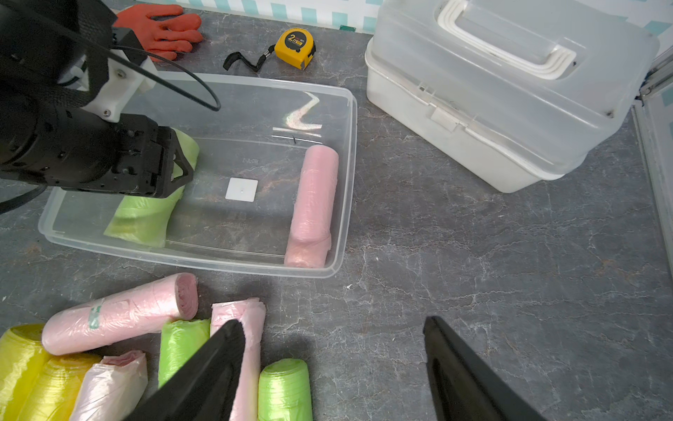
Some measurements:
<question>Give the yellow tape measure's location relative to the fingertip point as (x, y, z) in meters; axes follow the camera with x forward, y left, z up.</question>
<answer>(0.289, 0.059, 0.288)</answer>
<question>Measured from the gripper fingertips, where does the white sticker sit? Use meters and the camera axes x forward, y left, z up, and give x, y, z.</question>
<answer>(0.238, 0.128, 0.071)</answer>
